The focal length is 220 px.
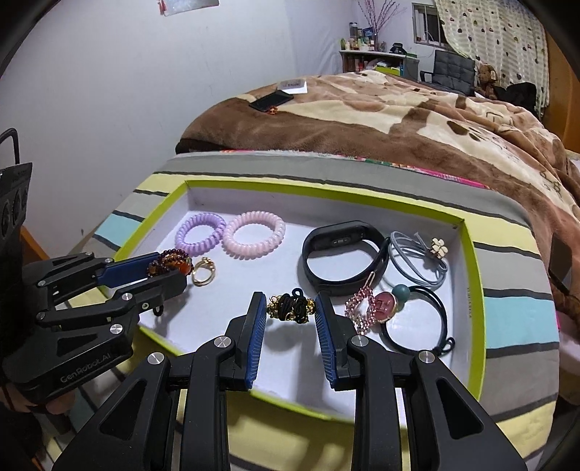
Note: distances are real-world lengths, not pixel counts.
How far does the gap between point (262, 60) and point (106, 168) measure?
52.89 inches

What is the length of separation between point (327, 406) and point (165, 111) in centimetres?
154.0

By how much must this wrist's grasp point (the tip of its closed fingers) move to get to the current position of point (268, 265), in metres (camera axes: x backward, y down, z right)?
(-0.044, -0.020, -0.017)

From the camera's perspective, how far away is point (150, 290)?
0.120 meters

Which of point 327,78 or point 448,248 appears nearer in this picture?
point 448,248

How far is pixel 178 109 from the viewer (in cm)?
110.9

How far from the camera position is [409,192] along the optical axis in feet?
0.680

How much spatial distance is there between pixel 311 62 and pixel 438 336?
7.364ft

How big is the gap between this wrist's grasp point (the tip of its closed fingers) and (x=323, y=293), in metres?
0.023

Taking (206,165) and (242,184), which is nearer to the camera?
(242,184)

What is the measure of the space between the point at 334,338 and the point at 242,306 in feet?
0.288

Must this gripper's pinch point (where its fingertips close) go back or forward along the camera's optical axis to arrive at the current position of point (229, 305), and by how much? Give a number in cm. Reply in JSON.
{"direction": "forward", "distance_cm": 2.3}

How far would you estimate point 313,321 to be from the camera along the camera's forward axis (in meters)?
0.137

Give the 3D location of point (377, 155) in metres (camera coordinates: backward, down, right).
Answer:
(-0.379, -0.167, 0.169)

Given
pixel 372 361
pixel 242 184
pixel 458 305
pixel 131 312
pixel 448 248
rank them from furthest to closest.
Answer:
pixel 242 184 → pixel 448 248 → pixel 458 305 → pixel 131 312 → pixel 372 361

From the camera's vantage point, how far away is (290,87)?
0.721m

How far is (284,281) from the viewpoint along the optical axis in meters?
0.161

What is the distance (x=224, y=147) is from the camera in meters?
0.593

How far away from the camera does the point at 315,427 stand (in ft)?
0.303

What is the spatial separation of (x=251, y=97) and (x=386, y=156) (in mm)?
583

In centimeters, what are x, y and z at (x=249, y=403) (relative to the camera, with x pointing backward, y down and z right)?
(-10.6, 9.5, -2.3)

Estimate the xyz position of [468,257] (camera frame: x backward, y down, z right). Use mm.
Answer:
(-122, 10, 130)

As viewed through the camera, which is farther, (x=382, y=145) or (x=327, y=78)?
(x=327, y=78)

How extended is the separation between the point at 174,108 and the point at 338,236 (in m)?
1.462

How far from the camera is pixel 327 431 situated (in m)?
0.090

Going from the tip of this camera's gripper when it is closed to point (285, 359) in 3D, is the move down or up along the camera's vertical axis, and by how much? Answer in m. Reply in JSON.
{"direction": "down", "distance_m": 0.035}

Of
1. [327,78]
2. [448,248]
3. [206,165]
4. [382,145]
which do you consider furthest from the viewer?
[327,78]
